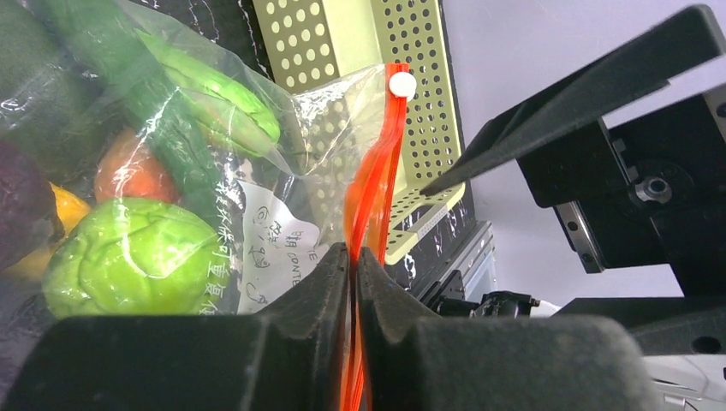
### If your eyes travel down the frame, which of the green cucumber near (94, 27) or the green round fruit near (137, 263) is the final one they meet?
the green round fruit

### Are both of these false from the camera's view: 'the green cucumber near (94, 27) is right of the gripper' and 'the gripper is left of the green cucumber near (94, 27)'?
yes

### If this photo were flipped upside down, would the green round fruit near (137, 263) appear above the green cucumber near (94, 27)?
yes

